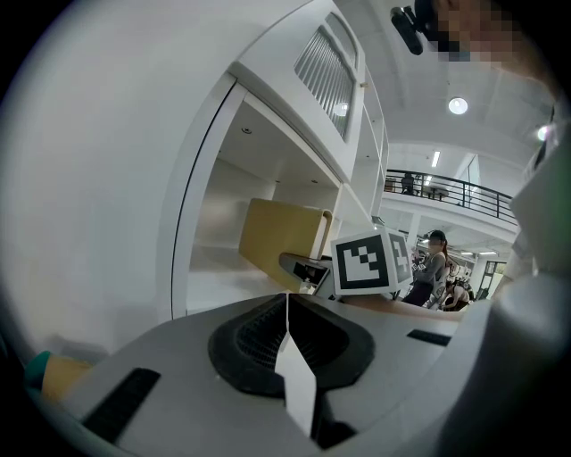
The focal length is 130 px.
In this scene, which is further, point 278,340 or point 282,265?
point 282,265

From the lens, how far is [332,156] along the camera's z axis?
0.212 metres

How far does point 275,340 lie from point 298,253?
155 mm

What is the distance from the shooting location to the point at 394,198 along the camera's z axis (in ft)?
11.580

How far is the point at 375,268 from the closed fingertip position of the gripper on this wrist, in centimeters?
7.9

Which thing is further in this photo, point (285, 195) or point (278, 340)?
point (285, 195)

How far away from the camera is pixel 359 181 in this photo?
2.086 ft

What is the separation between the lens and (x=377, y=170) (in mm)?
577

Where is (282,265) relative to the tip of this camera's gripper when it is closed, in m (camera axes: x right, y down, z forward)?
(-0.016, 0.013, 0.122)

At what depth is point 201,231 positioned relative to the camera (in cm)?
30.6

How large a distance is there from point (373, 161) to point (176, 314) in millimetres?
873

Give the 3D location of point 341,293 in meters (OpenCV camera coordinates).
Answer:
(0.058, 0.070, 0.131)

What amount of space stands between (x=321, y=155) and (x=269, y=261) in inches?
8.79

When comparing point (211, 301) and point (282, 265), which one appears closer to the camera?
point (211, 301)

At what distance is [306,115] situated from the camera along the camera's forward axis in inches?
5.76

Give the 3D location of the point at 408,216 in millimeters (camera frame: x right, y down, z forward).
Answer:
(3878, -372, 3442)

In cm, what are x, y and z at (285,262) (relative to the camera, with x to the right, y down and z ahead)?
(-0.2, 5.9, 22.3)

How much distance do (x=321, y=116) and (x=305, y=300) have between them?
240 mm

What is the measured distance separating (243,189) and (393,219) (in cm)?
495.4

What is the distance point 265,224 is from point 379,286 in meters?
0.237

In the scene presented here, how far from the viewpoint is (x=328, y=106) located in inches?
7.22

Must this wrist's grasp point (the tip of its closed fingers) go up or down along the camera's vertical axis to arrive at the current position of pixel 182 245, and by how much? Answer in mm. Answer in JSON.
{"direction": "up", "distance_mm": 38}

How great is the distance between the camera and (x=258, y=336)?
68 mm

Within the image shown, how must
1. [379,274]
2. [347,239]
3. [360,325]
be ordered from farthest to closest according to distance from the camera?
[347,239], [379,274], [360,325]

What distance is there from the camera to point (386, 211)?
3857mm

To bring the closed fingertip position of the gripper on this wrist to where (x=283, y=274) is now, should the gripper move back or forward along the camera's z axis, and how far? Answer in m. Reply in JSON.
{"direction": "forward", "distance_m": 0.130}

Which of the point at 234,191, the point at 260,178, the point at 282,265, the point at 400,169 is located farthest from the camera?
the point at 400,169
